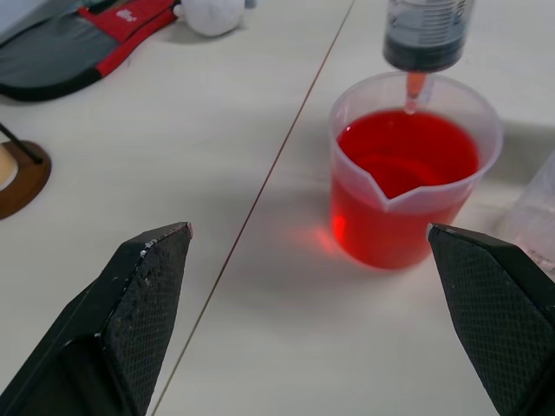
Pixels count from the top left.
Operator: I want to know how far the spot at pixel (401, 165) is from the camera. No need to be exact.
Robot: 0.24 meters.
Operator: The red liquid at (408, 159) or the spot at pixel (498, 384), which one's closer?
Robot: The spot at pixel (498, 384).
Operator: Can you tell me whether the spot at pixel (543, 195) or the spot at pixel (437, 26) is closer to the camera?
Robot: The spot at pixel (437, 26).
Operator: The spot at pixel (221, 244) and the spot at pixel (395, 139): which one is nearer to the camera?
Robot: The spot at pixel (395, 139).
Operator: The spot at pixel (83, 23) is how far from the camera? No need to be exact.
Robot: 0.46 meters.
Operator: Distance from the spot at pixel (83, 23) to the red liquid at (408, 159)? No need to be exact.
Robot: 0.47 meters.
